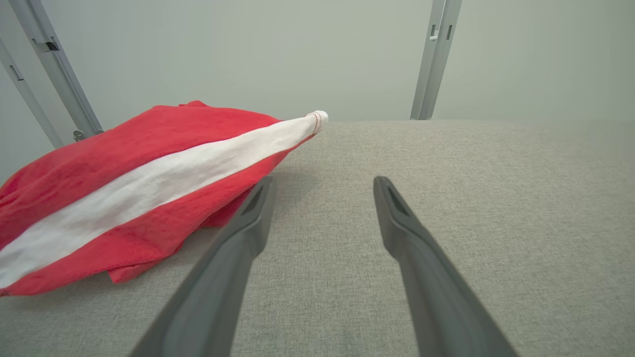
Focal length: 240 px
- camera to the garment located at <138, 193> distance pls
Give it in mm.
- Somewhere near 170 mm.
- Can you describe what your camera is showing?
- A crumpled red and white piece of fabric lies on the left of a grey surface, with my two dark gripper fingers in front and pale panels with metal uprights behind.
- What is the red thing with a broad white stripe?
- A piece of fabric, possibly a garment.
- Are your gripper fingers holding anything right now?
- No, they're empty.
